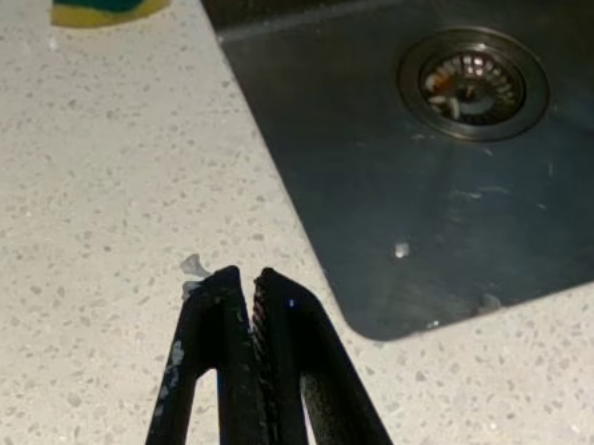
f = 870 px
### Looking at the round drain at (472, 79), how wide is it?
Approximately 11.4 centimetres.

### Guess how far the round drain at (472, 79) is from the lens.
Approximately 68.4 centimetres.

